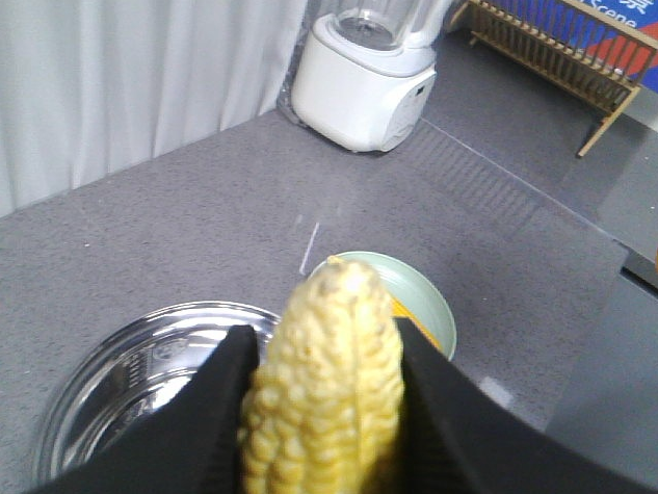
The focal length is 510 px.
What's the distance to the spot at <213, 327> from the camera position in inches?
Approximately 17.5in
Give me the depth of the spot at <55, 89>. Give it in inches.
Approximately 22.4in
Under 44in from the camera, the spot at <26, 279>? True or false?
True
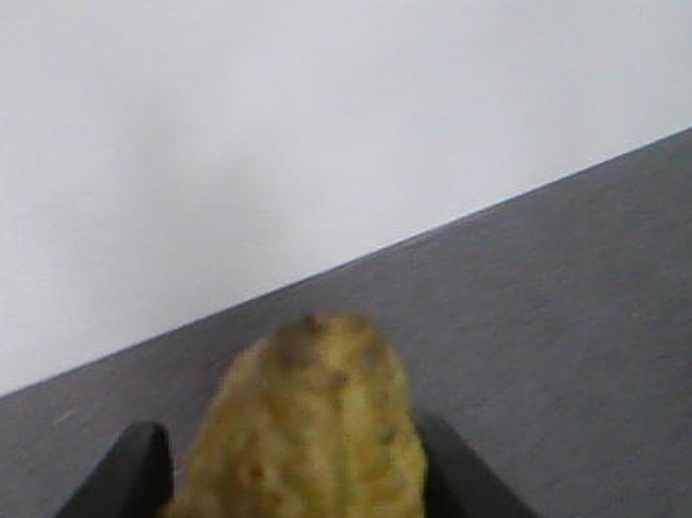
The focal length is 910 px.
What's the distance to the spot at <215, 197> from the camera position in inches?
Approximately 21.2in
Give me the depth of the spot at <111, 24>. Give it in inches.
Approximately 17.0in
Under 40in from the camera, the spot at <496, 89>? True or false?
True
